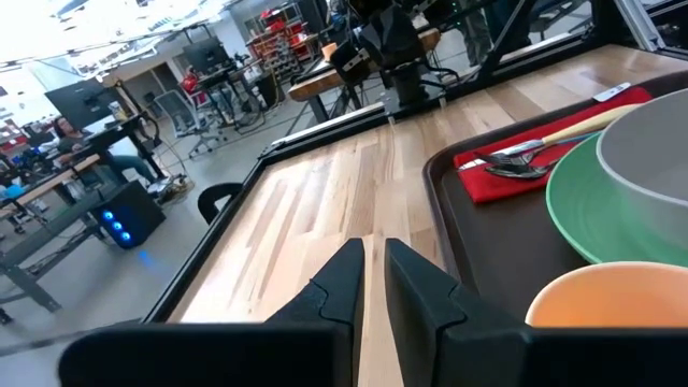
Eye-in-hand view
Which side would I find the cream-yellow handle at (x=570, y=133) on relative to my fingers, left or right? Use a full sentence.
Horizontally, the cream-yellow handle at (x=570, y=133) is offset from the gripper to the right.

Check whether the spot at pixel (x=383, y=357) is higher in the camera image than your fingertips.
No.

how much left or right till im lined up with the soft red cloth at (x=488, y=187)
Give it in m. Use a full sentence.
For the fingers to line up with the soft red cloth at (x=488, y=187), the hand should shift 0.150 metres right.

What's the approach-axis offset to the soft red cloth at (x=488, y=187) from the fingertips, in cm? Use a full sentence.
The fingertips would draw even with the soft red cloth at (x=488, y=187) after a forward move of 27.7 centimetres.

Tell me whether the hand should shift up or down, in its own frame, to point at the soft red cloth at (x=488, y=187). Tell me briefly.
The gripper should go down.

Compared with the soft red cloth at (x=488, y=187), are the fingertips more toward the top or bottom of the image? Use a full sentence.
The fingertips are closer to the bottom edge than the soft red cloth at (x=488, y=187).

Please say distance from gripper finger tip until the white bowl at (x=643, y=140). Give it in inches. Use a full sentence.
The white bowl at (x=643, y=140) lies roughly 11.7 inches from the fingertips.

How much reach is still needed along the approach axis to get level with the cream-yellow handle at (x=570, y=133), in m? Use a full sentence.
Along the gripper's pointing direction, the cream-yellow handle at (x=570, y=133) lies ahead of the fingertips by 0.316 metres.

